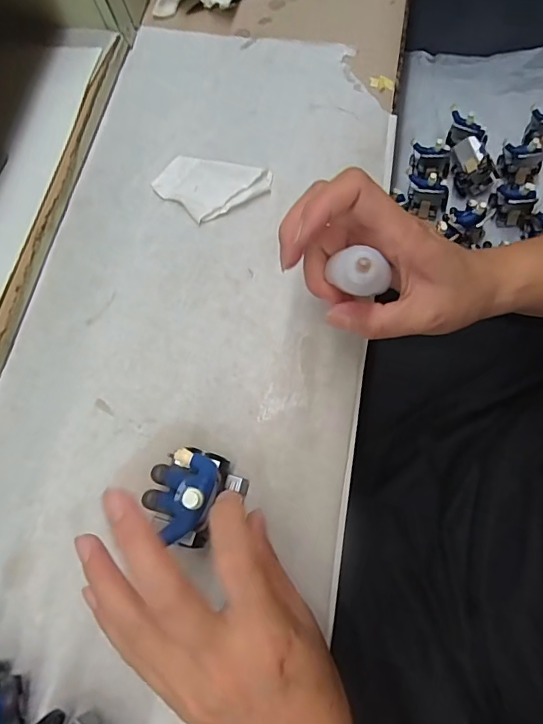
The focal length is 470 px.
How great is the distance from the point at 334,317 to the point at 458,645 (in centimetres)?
21.3

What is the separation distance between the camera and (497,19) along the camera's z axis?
567 mm

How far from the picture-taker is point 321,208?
21.1 centimetres

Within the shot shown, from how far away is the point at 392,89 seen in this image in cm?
34.3

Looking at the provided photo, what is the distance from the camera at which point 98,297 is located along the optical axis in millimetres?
319

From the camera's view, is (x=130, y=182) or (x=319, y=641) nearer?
(x=319, y=641)

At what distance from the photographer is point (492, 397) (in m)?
0.352

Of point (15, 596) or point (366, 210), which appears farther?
point (15, 596)

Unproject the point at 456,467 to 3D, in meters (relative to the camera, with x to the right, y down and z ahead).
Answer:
(0.140, 0.080, 0.353)

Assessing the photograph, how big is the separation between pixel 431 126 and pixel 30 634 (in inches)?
25.58

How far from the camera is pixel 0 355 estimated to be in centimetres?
30.3

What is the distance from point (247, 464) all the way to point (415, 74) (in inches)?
23.28

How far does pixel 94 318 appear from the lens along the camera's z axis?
1.034 feet

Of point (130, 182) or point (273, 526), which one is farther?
point (130, 182)

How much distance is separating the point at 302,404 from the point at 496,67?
1.974 ft

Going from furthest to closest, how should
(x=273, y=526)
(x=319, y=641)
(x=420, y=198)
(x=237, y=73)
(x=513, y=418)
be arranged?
1. (x=420, y=198)
2. (x=237, y=73)
3. (x=513, y=418)
4. (x=273, y=526)
5. (x=319, y=641)

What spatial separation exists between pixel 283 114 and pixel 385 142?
0.268 ft

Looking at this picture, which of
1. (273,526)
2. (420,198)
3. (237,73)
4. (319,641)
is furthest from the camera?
(420,198)

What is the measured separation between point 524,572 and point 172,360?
24.2cm

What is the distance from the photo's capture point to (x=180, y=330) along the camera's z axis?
11.94 inches

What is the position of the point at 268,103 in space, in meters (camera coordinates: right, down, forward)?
(-0.002, -0.197, 0.352)

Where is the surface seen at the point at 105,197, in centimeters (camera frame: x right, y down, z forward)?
(-12.0, -12.0, 34.3)

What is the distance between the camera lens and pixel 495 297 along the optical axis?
251 mm
